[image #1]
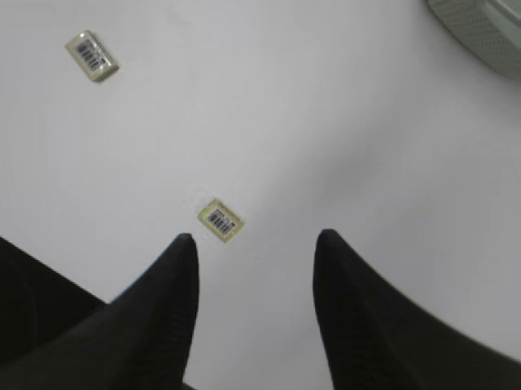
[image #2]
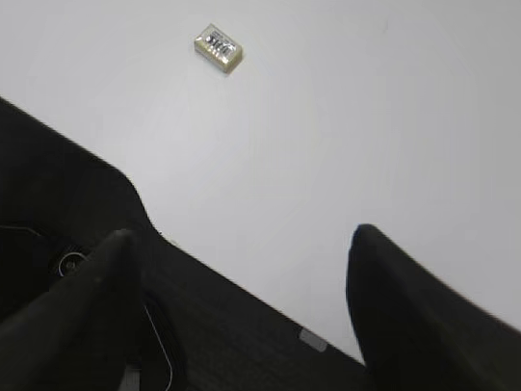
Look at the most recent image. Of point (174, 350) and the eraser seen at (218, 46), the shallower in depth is the eraser seen at (218, 46).
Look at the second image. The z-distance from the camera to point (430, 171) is 348 mm.
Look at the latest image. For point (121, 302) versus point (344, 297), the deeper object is point (344, 297).
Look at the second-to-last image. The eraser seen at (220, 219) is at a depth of 323 mm.
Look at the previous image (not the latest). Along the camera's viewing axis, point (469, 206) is 343 mm out.
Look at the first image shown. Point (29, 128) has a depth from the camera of 313 mm.
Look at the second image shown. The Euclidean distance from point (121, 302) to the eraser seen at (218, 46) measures 274 mm.
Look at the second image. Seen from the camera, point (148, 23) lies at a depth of 356 mm.
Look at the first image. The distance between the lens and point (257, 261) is 343 mm.
